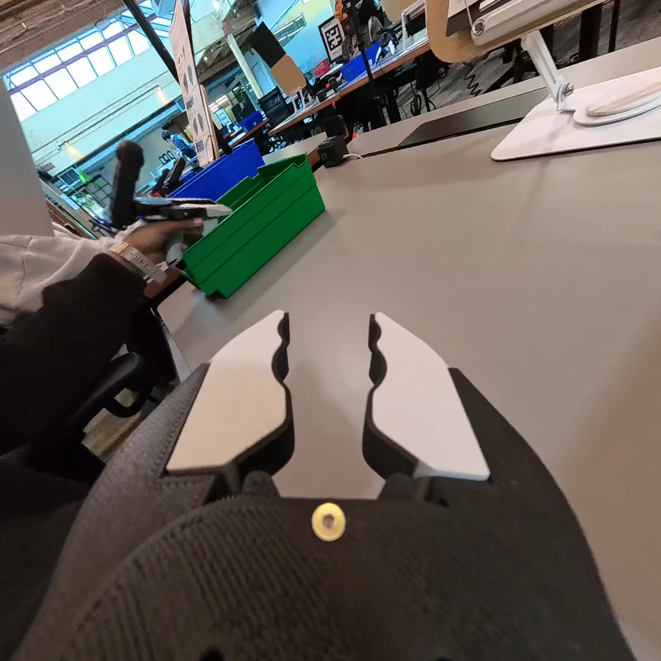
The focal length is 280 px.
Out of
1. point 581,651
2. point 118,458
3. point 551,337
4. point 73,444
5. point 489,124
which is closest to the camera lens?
point 581,651

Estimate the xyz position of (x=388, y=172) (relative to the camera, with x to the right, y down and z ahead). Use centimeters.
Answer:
(11.1, -30.2, 52.9)

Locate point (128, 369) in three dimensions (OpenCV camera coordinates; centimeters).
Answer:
(-29.5, 5.8, 40.6)

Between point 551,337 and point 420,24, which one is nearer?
point 551,337

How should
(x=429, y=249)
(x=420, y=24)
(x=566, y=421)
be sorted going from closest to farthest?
(x=566, y=421) → (x=429, y=249) → (x=420, y=24)

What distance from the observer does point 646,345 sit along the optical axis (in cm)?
16.1

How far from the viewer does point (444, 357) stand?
0.711ft

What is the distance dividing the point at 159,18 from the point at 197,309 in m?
6.779

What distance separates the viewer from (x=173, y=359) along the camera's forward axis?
50.0 cm

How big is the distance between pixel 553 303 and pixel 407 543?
22.3 centimetres

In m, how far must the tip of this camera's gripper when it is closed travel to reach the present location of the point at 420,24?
2.248

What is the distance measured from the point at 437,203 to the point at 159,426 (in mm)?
403

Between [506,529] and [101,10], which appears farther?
[101,10]

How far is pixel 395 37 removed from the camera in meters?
1.769

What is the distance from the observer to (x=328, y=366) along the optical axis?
0.269 meters

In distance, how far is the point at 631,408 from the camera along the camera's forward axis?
0.146 meters

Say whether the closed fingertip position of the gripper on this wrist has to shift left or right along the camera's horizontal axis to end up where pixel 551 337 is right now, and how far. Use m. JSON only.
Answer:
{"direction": "right", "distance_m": 0.151}

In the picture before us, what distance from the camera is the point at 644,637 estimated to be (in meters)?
0.102

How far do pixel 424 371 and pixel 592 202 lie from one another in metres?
0.286

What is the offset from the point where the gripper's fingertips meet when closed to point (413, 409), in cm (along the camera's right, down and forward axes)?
(2.4, 2.9, -6.7)

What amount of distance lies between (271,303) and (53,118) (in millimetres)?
7220

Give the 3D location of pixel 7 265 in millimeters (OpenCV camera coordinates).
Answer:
(-757, -152, 649)

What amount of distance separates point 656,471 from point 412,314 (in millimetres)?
172

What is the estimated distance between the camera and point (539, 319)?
200mm

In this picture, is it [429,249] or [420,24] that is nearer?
[429,249]

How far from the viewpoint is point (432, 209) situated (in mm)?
367

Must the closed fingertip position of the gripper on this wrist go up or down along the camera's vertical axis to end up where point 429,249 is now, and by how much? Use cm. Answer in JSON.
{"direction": "up", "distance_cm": 8.5}
